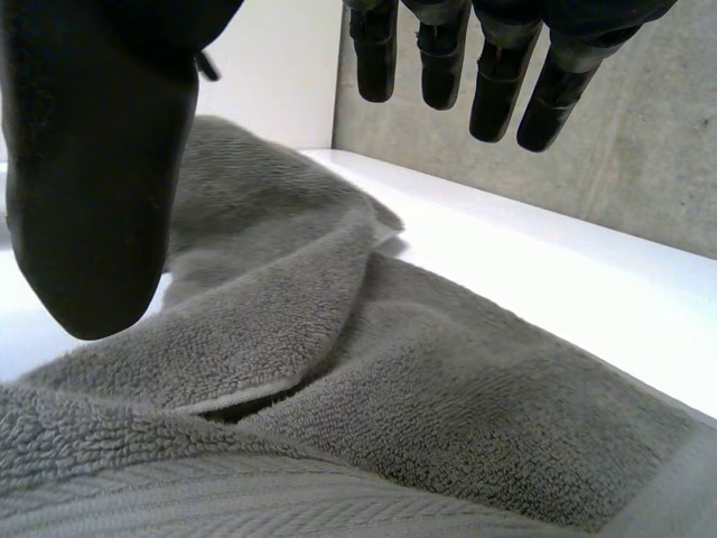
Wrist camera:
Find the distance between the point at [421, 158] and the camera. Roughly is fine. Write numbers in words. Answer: eighty-four centimetres
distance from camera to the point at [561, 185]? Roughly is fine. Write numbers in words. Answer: sixty-six centimetres
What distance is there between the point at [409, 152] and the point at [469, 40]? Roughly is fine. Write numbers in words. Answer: twenty-two centimetres
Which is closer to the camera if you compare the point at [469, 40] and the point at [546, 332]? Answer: the point at [546, 332]
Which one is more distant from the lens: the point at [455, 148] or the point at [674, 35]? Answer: the point at [455, 148]
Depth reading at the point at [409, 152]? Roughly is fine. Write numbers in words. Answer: eighty-six centimetres
